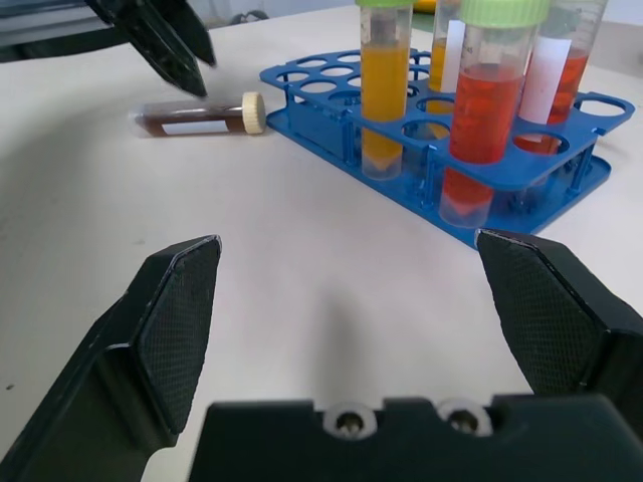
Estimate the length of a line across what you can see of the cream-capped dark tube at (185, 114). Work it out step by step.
True span ≈ 11.5 cm
Opposite edges: (130, 116), (264, 113)
Apparent span = √((264 - 130)² + (116 - 113)²) = 134 px
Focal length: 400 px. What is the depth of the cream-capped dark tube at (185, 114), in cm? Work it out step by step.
Distance = focal length × true span / apparent span = 400 × 11.5 / 134 = 34.3 cm
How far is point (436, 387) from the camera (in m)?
0.150
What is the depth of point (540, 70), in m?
0.206
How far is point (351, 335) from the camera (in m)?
0.173
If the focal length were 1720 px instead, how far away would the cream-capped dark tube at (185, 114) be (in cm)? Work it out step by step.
Distance = focal length × true span / apparent span = 1720 × 11.5 / 134 = 147.6 cm
